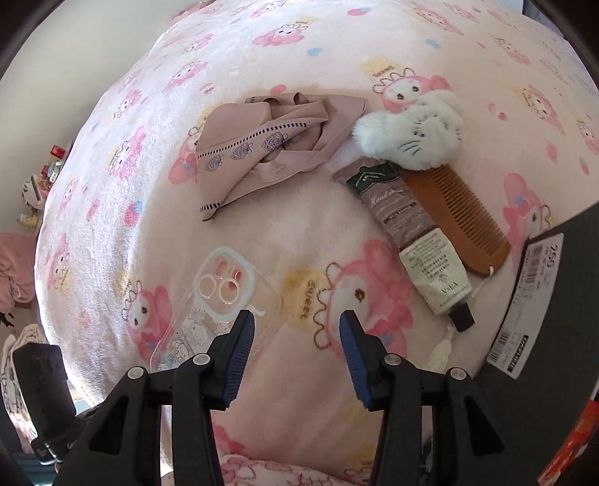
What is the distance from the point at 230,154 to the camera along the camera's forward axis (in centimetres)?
15.9

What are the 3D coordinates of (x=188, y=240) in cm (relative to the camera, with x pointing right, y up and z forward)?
(-8.9, 1.3, 17.4)

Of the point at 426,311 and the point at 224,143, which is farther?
the point at 224,143

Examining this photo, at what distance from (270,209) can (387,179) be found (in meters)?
0.085

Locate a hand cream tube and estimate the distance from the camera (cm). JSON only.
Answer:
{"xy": [412, 232], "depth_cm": 13.2}

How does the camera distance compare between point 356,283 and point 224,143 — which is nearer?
point 356,283

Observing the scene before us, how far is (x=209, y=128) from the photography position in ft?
0.585

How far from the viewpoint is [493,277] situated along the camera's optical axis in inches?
4.64

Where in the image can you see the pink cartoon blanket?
(300, 56)

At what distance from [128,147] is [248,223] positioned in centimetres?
23.9

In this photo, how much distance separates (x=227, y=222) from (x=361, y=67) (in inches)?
7.74

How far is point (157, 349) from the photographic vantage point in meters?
0.168

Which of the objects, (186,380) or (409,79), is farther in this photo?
(409,79)

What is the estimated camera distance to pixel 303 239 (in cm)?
15.5

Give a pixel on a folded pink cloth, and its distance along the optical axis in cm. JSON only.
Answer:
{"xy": [270, 150], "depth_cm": 15.0}

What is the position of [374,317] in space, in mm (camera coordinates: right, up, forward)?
(48, -39, 137)

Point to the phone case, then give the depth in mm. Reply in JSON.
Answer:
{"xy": [210, 299], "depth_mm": 163}

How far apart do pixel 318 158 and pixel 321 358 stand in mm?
136

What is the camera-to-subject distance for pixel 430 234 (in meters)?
0.127

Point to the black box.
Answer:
(569, 269)

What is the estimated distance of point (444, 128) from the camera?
0.381ft

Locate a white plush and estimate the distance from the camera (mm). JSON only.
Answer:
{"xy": [416, 131], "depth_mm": 123}

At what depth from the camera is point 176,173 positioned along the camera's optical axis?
0.622ft
